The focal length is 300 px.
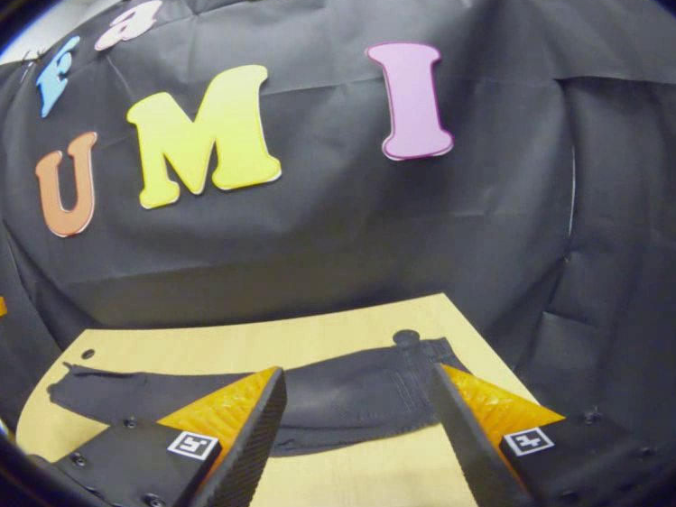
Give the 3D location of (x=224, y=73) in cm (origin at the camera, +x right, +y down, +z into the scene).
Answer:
(-25.8, -44.6, 48.1)

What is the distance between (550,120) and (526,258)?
1.376ft

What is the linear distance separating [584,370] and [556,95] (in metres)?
0.913

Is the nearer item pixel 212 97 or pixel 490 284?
pixel 212 97

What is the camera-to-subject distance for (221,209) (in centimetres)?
57.7

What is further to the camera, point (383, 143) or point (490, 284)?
point (490, 284)

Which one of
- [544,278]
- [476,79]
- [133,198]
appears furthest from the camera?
[544,278]

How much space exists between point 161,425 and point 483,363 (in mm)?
485

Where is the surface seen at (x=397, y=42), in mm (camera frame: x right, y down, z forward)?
(120, -524, 460)

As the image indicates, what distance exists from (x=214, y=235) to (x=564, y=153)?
2.888 feet

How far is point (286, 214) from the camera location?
58.5 cm

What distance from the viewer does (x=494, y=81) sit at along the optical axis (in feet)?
1.604

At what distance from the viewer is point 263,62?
1.575 feet

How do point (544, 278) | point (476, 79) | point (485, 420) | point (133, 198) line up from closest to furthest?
point (485, 420)
point (476, 79)
point (133, 198)
point (544, 278)

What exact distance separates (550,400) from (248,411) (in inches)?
43.84

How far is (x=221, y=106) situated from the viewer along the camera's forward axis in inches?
19.91

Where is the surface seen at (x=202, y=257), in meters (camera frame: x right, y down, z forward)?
(-0.311, 0.010, 0.612)

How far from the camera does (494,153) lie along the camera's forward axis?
0.561 metres

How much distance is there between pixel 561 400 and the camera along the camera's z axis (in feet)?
2.120

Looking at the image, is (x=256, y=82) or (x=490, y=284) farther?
(x=490, y=284)

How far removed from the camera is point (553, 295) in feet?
2.202

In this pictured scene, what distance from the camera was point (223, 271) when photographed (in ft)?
2.066

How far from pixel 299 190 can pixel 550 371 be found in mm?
989
